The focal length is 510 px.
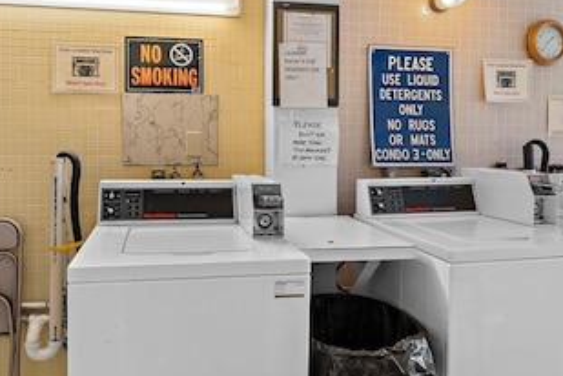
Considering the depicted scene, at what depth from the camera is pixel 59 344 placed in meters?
2.44

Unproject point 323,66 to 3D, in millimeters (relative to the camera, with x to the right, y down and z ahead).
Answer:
(216, -656, 2739)

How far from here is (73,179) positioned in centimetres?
241

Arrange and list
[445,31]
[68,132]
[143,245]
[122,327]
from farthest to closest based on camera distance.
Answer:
[445,31] > [68,132] > [143,245] > [122,327]

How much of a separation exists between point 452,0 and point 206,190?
1.77 m

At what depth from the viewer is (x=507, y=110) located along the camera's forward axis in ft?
10.7

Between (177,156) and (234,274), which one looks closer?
(234,274)

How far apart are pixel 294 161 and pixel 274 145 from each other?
0.14 meters

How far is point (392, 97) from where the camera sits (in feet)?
9.89

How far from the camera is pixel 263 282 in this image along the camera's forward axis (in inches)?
66.5

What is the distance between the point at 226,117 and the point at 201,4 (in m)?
0.61

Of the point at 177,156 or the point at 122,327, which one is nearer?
the point at 122,327

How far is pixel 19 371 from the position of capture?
2587mm

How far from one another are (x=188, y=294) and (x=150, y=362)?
0.24 metres

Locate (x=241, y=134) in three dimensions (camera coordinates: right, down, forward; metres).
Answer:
(-0.23, -0.30, 2.82)

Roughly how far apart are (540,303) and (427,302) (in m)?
0.40

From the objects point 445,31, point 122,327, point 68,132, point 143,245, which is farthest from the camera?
point 445,31

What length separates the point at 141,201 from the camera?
7.67 ft

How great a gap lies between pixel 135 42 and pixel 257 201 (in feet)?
3.92

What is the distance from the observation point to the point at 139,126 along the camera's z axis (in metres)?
2.67

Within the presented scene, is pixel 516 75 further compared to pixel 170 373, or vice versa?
pixel 516 75

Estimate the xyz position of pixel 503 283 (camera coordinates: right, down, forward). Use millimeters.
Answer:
(808, 346, 1963)

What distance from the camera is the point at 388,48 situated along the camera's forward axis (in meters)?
3.00
